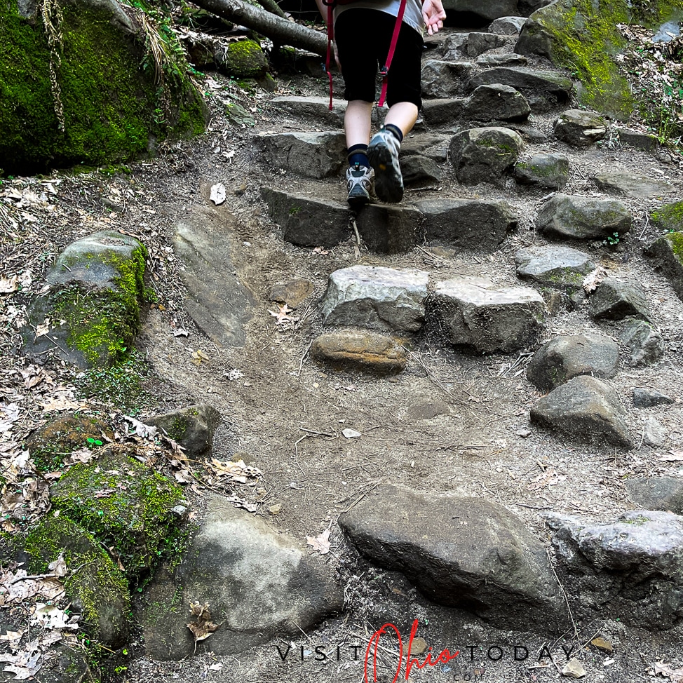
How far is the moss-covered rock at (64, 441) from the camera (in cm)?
244.3
